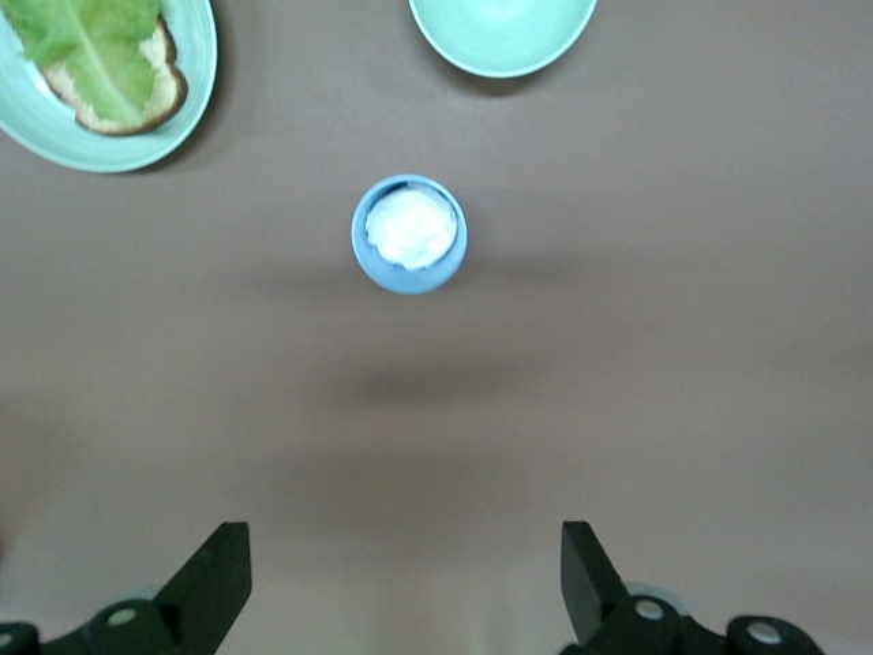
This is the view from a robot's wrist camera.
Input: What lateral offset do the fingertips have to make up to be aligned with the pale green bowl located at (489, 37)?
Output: My estimate is 4.7 cm to the right.
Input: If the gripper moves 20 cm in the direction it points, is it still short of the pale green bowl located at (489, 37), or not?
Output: Yes
